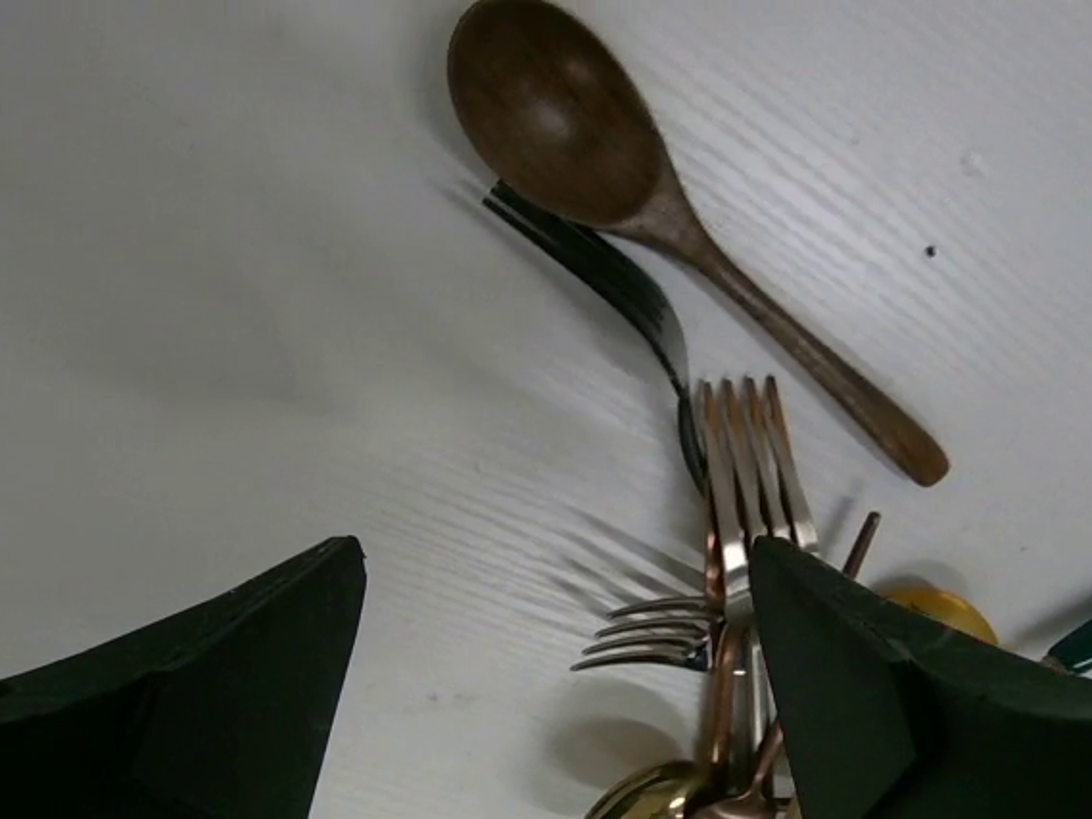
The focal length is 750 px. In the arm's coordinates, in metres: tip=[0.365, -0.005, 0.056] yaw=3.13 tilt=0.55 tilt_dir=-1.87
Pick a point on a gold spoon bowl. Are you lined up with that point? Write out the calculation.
Gold spoon bowl: pixel (634, 816)
Where the gripper would land: (528, 478)
Offset right in the picture ≈ 0.023 m
Offset up in the picture ≈ -0.092 m
Picture right, in the arm's axes = (cos(yaw), sin(yaw)) = (cos(3.13), sin(3.13)) = (-1.000, 0.012)
Picture up, in the arm's axes = (-sin(yaw), cos(yaw)) = (-0.012, -1.000)
Move = offset right × picture right + offset up × picture up = 0.023 × (-1.000, 0.012) + (-0.092) × (-0.012, -1.000) = (-0.022, 0.092) m
Target = tip + move = (0.365, -0.005) + (-0.022, 0.092) = (0.343, 0.087) m
Length of the move = √((-0.022)² + 0.092²) = 0.095 m
Lined up (within 0.02 m)? 0.095 ≥ 0.02, so no
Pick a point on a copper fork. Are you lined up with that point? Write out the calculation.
Copper fork: pixel (749, 463)
Where the gripper would land: (528, 478)
Offset right in the picture ≈ 0.056 m
Offset up in the picture ≈ 0.003 m
Picture right, in the arm's axes = (cos(yaw), sin(yaw)) = (cos(3.13), sin(3.13)) = (-1.000, 0.012)
Picture up, in the arm's axes = (-sin(yaw), cos(yaw)) = (-0.012, -1.000)
Move = offset right × picture right + offset up × picture up = 0.056 × (-1.000, 0.012) + 0.003 × (-0.012, -1.000) = (-0.056, -0.002) m
Target = tip + move = (0.365, -0.005) + (-0.056, -0.002) = (0.309, -0.007) m
Length of the move = √((-0.056)² + (-0.002)²) = 0.056 m
Lined up (within 0.02 m)? 0.056 ≥ 0.02, so no
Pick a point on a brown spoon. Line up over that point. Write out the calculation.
Brown spoon: pixel (559, 116)
Where the gripper would land: (528, 478)
Offset right in the picture ≈ 0.006 m
Offset up in the picture ≈ 0.081 m
Picture right, in the arm's axes = (cos(yaw), sin(yaw)) = (cos(3.13), sin(3.13)) = (-1.000, 0.012)
Picture up, in the arm's axes = (-sin(yaw), cos(yaw)) = (-0.012, -1.000)
Move = offset right × picture right + offset up × picture up = 0.006 × (-1.000, 0.012) + 0.081 × (-0.012, -1.000) = (-0.007, -0.081) m
Target = tip + move = (0.365, -0.005) + (-0.007, -0.081) = (0.358, -0.086) m
Length of the move = √((-0.007)² + (-0.081)²) = 0.081 m
Lined up before moving (within 0.02 m)? 0.081 ≥ 0.02, so no
